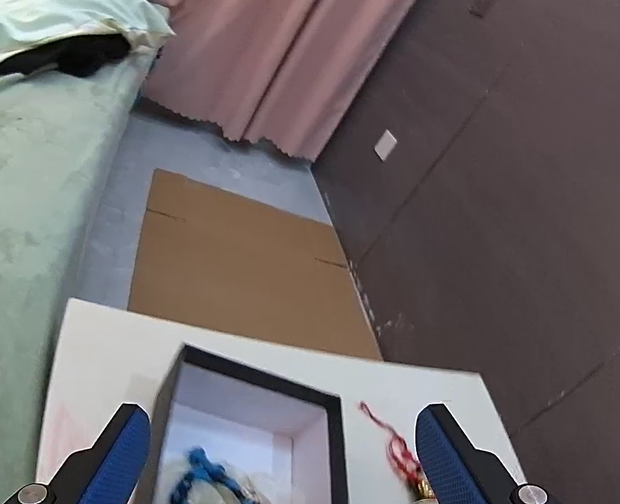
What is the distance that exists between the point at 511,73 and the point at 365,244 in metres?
0.715

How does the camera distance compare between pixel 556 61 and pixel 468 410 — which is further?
pixel 556 61

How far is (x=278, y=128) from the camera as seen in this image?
1684 mm

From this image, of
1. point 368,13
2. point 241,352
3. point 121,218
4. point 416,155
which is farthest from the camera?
point 368,13

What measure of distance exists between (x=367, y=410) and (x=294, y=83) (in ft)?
4.757

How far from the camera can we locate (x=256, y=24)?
1372 mm

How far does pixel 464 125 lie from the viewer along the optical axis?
111.2 cm

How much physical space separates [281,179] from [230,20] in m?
0.665

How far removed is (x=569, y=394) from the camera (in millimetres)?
650

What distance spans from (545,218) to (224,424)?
0.824 metres

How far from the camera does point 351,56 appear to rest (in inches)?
58.71

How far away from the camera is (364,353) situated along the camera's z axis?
112.1 centimetres

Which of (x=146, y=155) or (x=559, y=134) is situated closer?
(x=559, y=134)

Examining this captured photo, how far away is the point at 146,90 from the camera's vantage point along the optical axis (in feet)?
4.715

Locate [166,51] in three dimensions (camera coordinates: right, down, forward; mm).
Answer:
(-508, -752, 1359)

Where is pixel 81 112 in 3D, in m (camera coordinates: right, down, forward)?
(-0.299, -0.195, 0.480)

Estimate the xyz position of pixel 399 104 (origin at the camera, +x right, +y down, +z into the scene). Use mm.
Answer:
(323, -534, 1423)

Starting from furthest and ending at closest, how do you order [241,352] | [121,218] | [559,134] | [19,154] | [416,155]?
1. [416,155]
2. [121,218]
3. [559,134]
4. [19,154]
5. [241,352]

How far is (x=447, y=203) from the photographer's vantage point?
3.599ft

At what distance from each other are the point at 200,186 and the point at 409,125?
71.9 centimetres

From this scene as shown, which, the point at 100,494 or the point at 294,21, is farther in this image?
the point at 294,21

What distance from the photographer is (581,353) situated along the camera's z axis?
2.152 ft

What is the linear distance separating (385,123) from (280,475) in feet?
4.580
